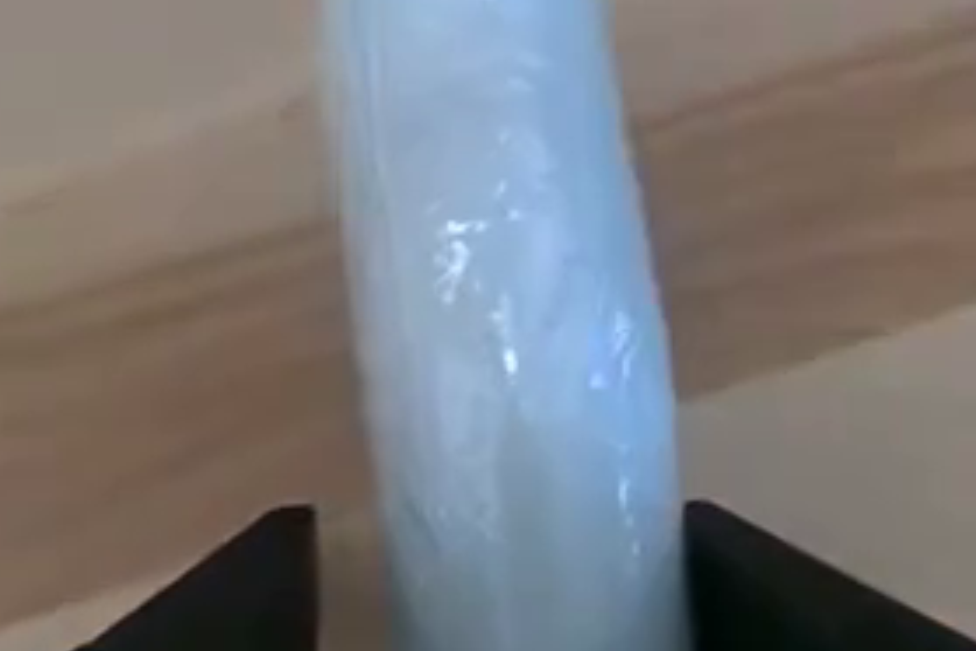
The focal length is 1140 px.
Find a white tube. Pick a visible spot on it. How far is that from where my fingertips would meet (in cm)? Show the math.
Where the fingertips would meet: pixel (505, 556), depth ≈ 11.0 cm
White tube: pixel (498, 243), depth ≈ 9.5 cm
Ahead = object depth - fingertip depth = 9.5 - 11.0 = -1.5 cm
Right of the fingertips ≈ -0.2 cm
Down from the fingertips ≈ -2.9 cm
Total distance = sqrt(ahead^2 + right^2 + down^2) = sqrt((-1.5)^2 + (-0.2)^2 + (-2.9)^2) = 3.3 cm
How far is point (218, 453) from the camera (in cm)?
11.6
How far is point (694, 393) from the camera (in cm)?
11.2
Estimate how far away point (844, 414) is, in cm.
11.0
